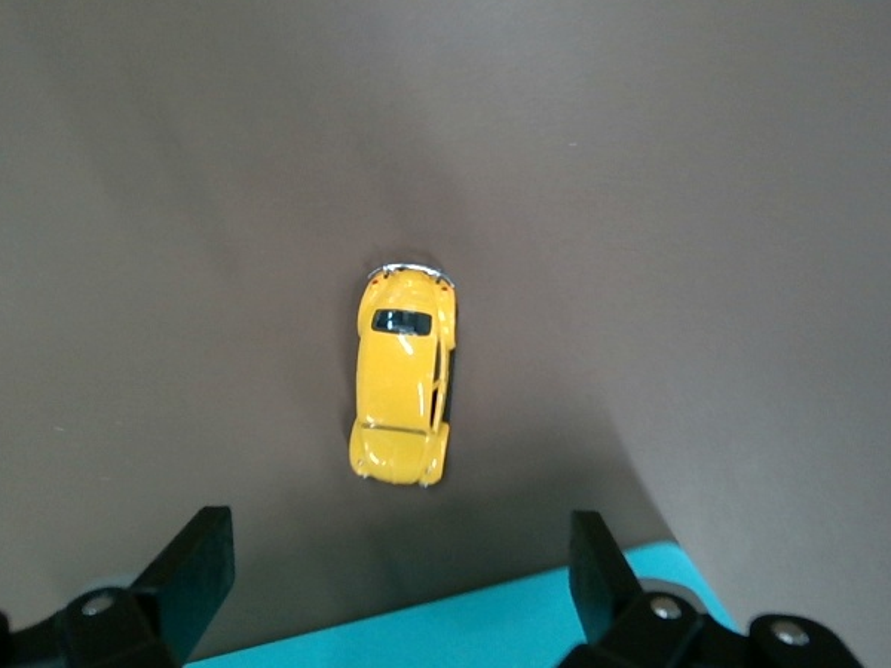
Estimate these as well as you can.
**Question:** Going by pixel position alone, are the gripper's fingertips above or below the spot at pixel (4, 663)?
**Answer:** In the shot, the gripper's fingertips are above the spot at pixel (4, 663).

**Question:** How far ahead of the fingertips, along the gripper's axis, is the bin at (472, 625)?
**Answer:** I'd say 11.1cm.

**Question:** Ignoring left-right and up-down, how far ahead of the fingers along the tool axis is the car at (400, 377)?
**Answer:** 9.4cm ahead.

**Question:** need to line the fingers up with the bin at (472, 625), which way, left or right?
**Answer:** Easy: right.

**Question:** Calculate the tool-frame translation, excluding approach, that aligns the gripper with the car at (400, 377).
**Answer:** The gripper should go 0.8cm left and 2.1cm up.

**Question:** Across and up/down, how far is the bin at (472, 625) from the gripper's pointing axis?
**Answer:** It's 2.6cm right and 11.0cm down.

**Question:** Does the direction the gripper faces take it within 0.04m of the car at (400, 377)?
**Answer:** Yep.

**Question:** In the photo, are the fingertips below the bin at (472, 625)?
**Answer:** Nope.

